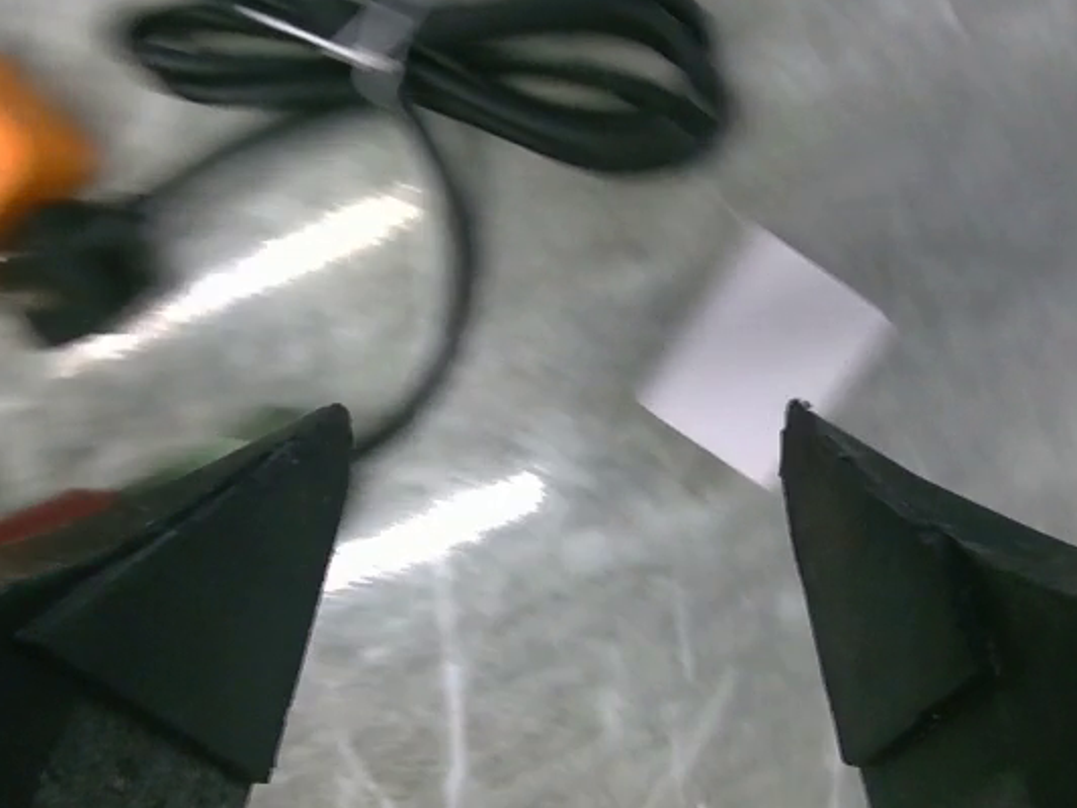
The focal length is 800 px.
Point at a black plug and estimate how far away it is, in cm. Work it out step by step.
Position in the image: (77, 268)
Endpoints: (38, 211), (120, 314)
Size in the image = sqrt((120 - 38)**2 + (314 - 211)**2) = 132 px
Actual size ~ 3.4 cm
Depth = focal length * actual size / size in the image = 800 * 3.4 / 132 = 20.6 cm
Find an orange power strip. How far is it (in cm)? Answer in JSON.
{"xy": [5, 150], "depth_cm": 20.4}
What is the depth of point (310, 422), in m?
0.137
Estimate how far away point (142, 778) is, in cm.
8.5
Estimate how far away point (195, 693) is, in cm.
9.5
